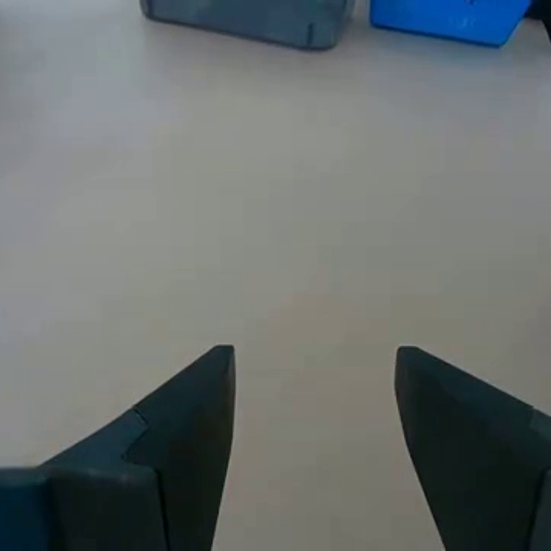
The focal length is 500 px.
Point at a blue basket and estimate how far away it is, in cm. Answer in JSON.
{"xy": [479, 22], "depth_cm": 49.4}
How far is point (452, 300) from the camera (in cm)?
26.5
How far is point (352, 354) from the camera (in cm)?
23.2
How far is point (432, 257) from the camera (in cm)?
28.7
